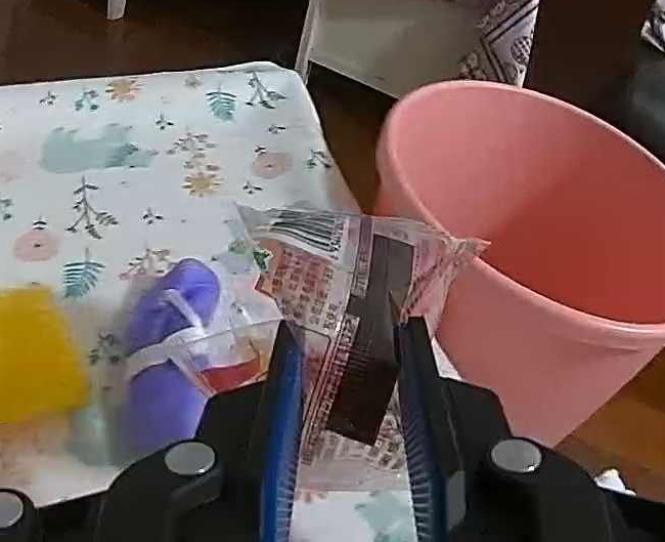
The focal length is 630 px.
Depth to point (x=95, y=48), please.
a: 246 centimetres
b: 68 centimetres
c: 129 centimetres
c: 129 centimetres
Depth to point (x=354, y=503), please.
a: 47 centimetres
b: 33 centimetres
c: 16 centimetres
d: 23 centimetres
d: 23 centimetres
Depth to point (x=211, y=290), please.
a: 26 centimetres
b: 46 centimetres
a: 26 centimetres
